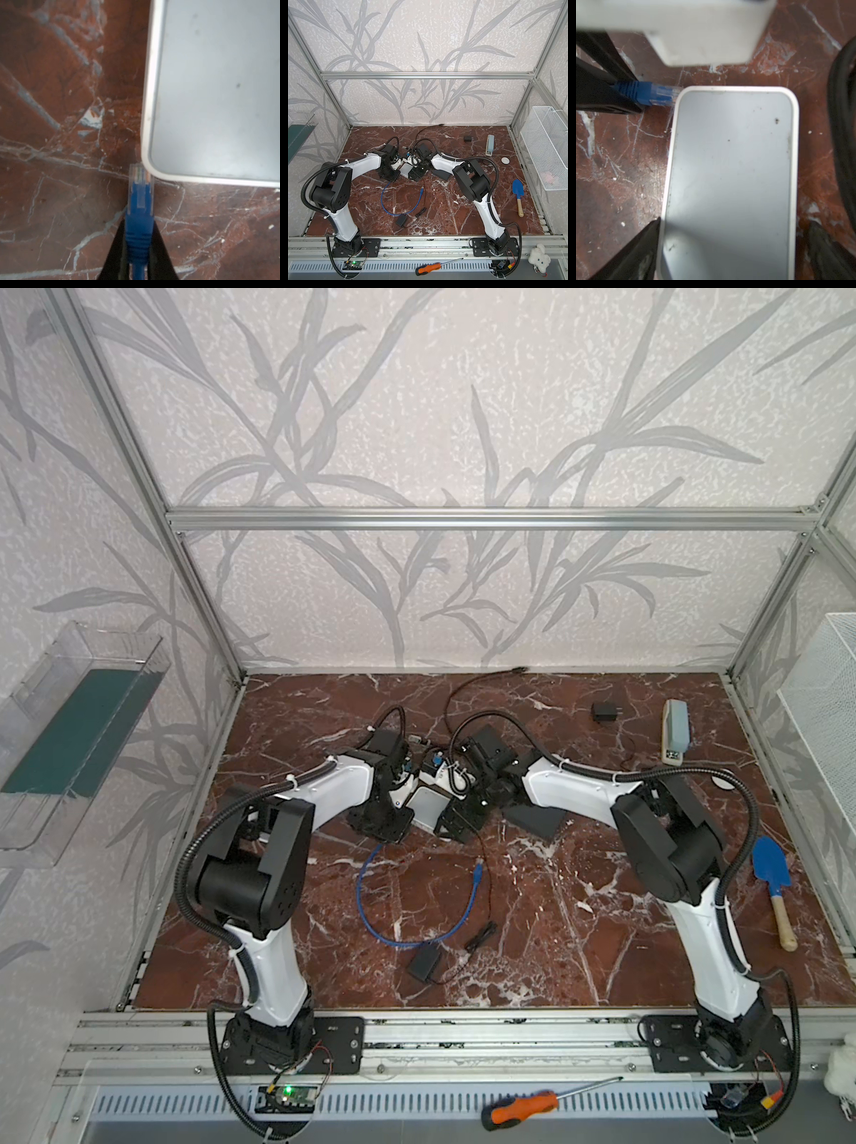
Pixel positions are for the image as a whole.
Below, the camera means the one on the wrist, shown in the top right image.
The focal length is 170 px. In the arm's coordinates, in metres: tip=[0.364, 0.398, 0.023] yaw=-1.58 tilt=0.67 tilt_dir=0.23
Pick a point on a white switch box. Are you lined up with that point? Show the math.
White switch box: at (731, 176)
Spot straight below the gripper: (729, 228)
Offset right in the picture ≈ 0.003 m
Offset up in the picture ≈ 0.028 m
Picture right, in the arm's axes = (cos(yaw), sin(yaw)) = (cos(-1.58), sin(-1.58)) = (-0.009, -1.000)
Picture up, in the arm's axes = (-sin(yaw), cos(yaw)) = (1.000, -0.009)
Move = offset right × picture right + offset up × picture up = 0.003 × (-0.009, -1.000) + 0.028 × (1.000, -0.009) = (0.028, -0.003) m
New position = tip + move = (0.364, 0.398) + (0.028, -0.003) = (0.392, 0.395) m
Distance to move = √(0.028² + (-0.003)²) = 0.028 m
Lined up (within 0.02 m)? 0.028 ≥ 0.02, so no
